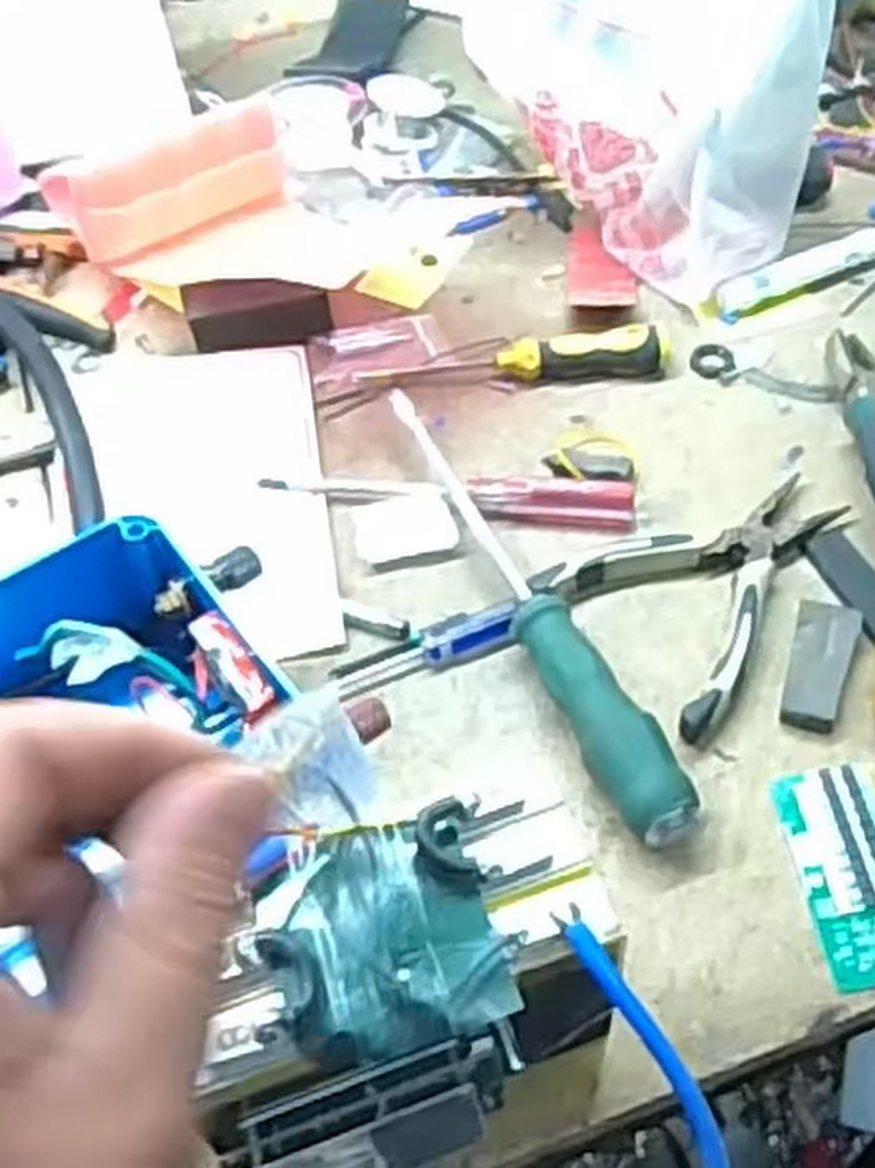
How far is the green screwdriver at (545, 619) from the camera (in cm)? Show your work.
Edge pixels: (406, 394), (661, 851)
Real span across the line of sight ≈ 22.5 cm
Span in pixels = sqrt((661 - 406)^2 + (851 - 394)^2) = 523 px
Focal length ≈ 1240 px
Distance = focal length * real span / span in pixels = 1240 * 22.5 / 523 = 53.3 cm
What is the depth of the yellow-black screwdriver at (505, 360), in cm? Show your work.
Edge pixels: (353, 370), (667, 356)
Real span across the line of sight ≈ 16.0 cm
Span in pixels = sqrt((667 - 353)^2 + (370 - 356)^2) = 314 px
Distance = focal length * real span / span in pixels = 1240 * 16.0 / 314 = 63.2 cm
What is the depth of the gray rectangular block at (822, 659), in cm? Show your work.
Edge pixels: (836, 603), (805, 732)
Real span across the line of sight ≈ 5.6 cm
Span in pixels = sqrt((836 - 805)^2 + (732 - 603)^2) = 133 px
Distance = focal length * real span / span in pixels = 1240 * 5.6 / 133 = 52.2 cm
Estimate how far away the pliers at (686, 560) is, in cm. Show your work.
Edge pixels: (551, 590), (846, 511)
Real span across the line of sight ≈ 13.7 cm
Span in pixels = sqrt((846 - 551)^2 + (590 - 511)^2) = 305 px
Distance = focal length * real span / span in pixels = 1240 * 13.7 / 305 = 55.7 cm
